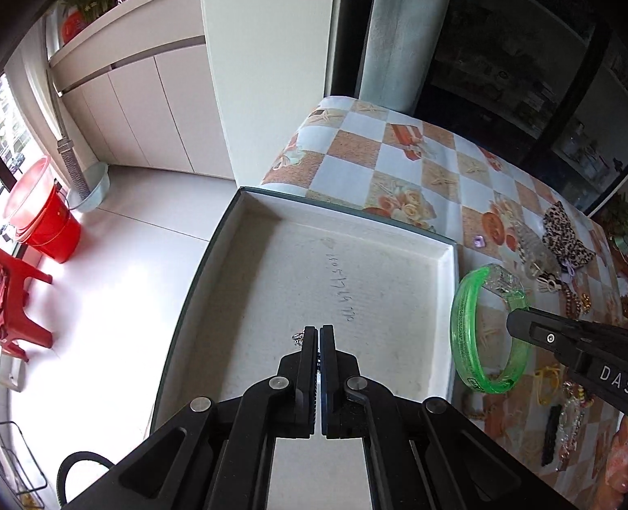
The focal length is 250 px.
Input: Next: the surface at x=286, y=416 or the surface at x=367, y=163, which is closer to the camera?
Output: The surface at x=286, y=416 is in front.
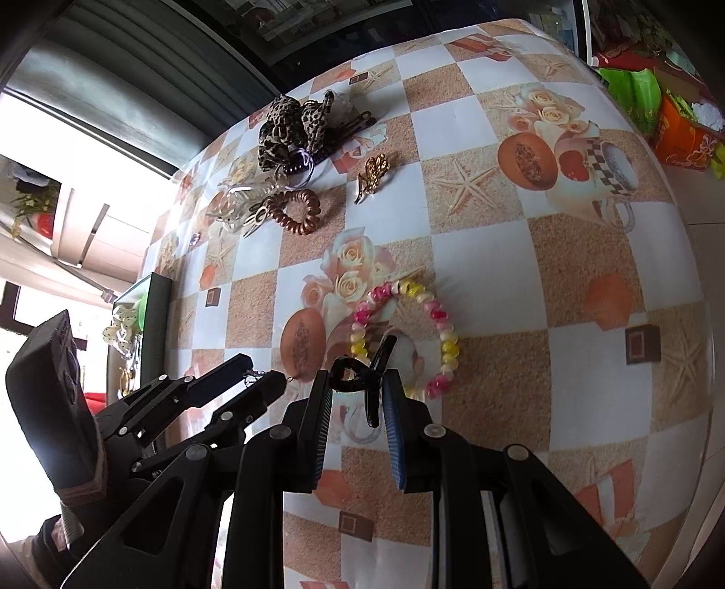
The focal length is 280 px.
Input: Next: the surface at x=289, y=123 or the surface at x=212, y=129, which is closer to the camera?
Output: The surface at x=289, y=123 is in front.
